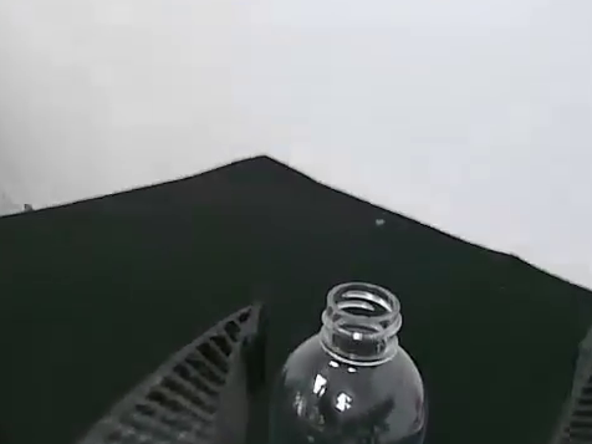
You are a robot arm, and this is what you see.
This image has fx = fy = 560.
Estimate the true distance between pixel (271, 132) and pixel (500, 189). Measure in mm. Best guess: 248 mm.
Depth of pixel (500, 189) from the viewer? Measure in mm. It's about 464 mm away.
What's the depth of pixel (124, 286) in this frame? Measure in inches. It's roughly 14.7 in from the lens.
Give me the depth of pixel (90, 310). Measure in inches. Around 13.8 in.
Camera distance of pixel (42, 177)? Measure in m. Roughly 0.970 m from the viewpoint.
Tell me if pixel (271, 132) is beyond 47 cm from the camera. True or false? true
